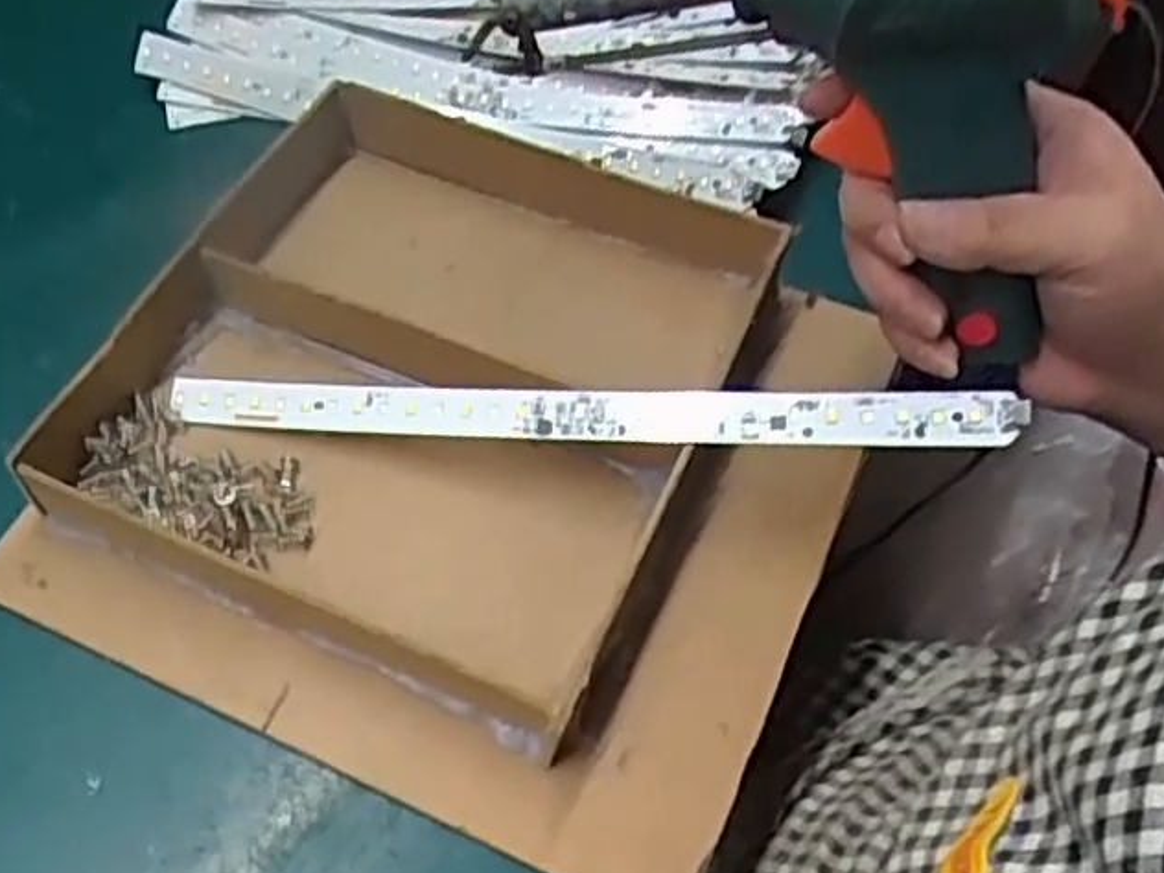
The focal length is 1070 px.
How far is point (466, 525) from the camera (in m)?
0.38
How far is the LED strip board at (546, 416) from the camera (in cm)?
36.7
